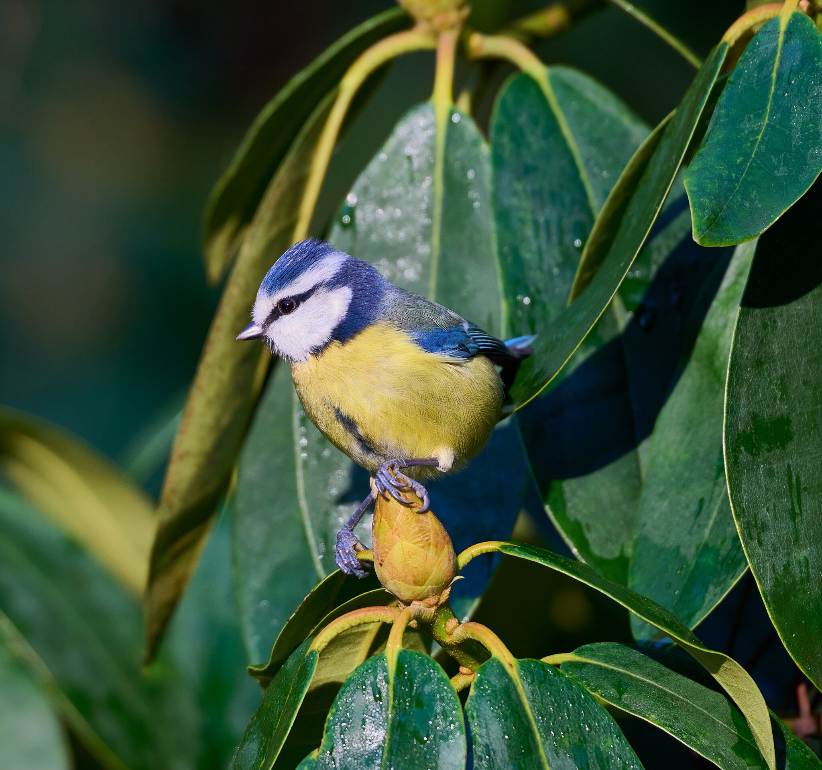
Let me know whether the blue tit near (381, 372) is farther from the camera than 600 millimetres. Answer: nope
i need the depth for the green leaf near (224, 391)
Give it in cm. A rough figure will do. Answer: approx. 32 centimetres
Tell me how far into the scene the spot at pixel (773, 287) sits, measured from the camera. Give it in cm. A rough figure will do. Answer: approx. 26 centimetres
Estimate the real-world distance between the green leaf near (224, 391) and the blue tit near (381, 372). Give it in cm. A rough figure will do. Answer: approx. 4 centimetres
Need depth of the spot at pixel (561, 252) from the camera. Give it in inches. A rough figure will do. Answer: approx. 12 inches
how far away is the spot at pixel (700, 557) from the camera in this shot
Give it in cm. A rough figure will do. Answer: approx. 26 centimetres
